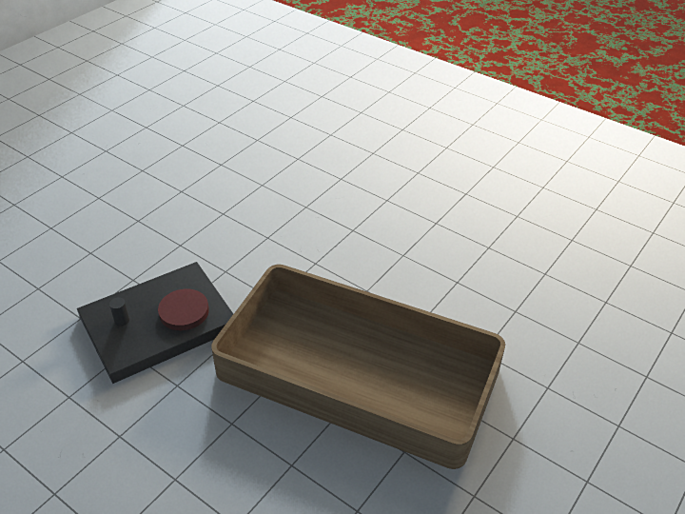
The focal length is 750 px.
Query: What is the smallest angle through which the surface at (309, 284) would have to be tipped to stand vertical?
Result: about 0°
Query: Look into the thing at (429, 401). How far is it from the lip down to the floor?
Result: about 29 mm
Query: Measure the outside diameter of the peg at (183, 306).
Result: about 42 mm
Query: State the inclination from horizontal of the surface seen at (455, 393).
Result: about 0°
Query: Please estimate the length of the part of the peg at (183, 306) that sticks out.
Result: about 7 mm
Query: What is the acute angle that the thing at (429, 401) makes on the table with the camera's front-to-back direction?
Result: about 67°
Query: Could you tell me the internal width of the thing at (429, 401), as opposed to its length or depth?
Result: about 103 mm
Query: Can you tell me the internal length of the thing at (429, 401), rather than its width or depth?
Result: about 203 mm
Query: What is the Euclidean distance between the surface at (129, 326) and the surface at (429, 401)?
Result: about 255 mm
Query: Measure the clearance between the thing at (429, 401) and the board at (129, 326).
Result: about 5 mm
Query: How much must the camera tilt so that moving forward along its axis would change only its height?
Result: about 47°
